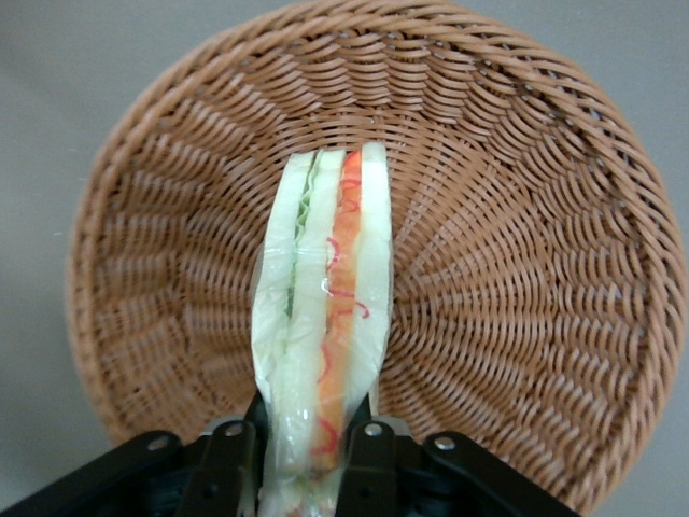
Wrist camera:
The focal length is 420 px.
Which sits closer to the camera, the round reddish-brown wicker basket at pixel x=517, y=270 or the sandwich at pixel x=328, y=312, in this frame?
(1) the round reddish-brown wicker basket
(2) the sandwich
Answer:
(2) the sandwich
Which sits closer to the camera, the spot at pixel x=407, y=333 or the spot at pixel x=269, y=478, in this frame?
(1) the spot at pixel x=269, y=478
(2) the spot at pixel x=407, y=333
Answer:
(1) the spot at pixel x=269, y=478
Which sits closer to the camera, the spot at pixel x=454, y=142 or the spot at pixel x=132, y=130, in this frame?
(1) the spot at pixel x=132, y=130
(2) the spot at pixel x=454, y=142
Answer:
(1) the spot at pixel x=132, y=130
What's the distance from my viewpoint to the spot at pixel x=101, y=391?
(1) 6.0 inches
(2) 8.5 inches
(3) 4.2 inches
(4) 12.1 inches
Answer:
(2) 8.5 inches
Looking at this photo, what's the depth of the spot at pixel x=207, y=18?
(1) 9.1 inches
(2) 5.8 inches
Answer:
(1) 9.1 inches
Can you estimate how far the round reddish-brown wicker basket at pixel x=517, y=270 is from the sandwich at pixel x=328, y=312?
(1) 5.2 inches
(2) 8.0 inches
(3) 12.3 inches
Answer:
(1) 5.2 inches
Tell me the distance from the viewpoint to the spot at pixel x=437, y=187.
(1) 4.8 inches
(2) 8.9 inches
Answer:
(2) 8.9 inches
